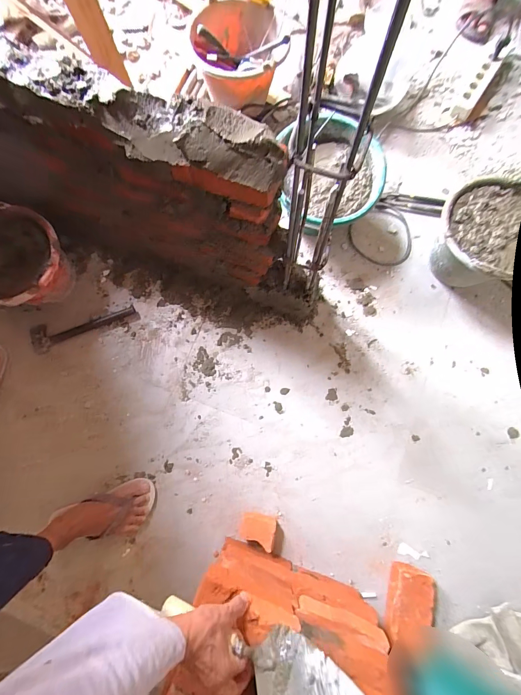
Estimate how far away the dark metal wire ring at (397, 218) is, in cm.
88.3
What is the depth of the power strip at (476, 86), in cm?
96.3
